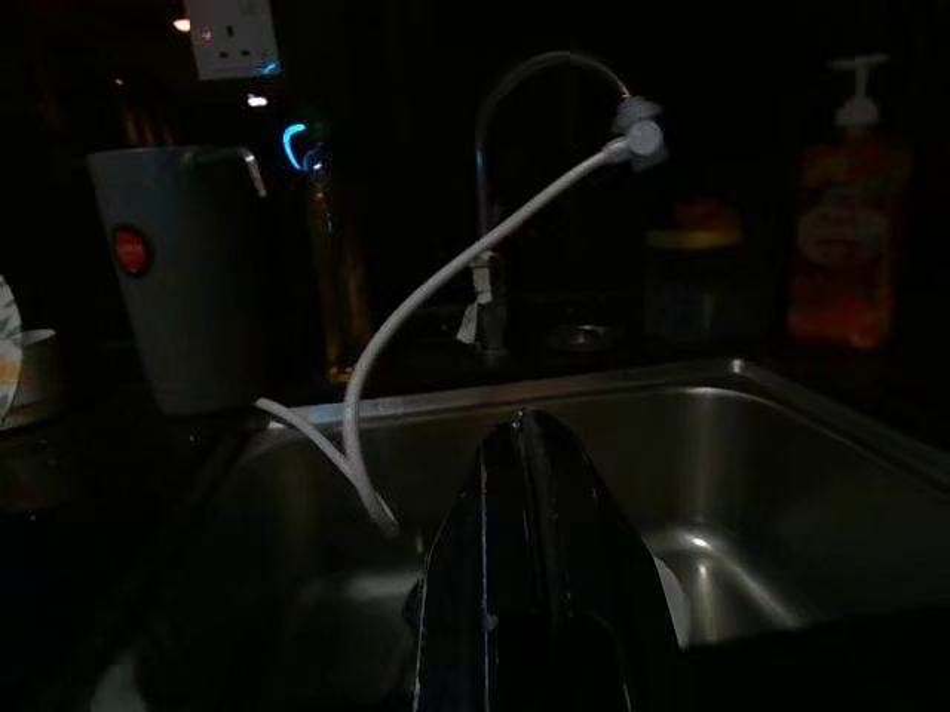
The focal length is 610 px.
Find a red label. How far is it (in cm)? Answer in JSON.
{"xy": [129, 244], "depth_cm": 51.6}
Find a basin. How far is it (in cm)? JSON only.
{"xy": [757, 482], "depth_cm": 57.2}
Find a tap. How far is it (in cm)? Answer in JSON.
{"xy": [490, 318], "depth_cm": 62.2}
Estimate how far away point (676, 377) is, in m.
0.630
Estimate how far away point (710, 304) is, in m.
0.657
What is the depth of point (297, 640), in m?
0.543
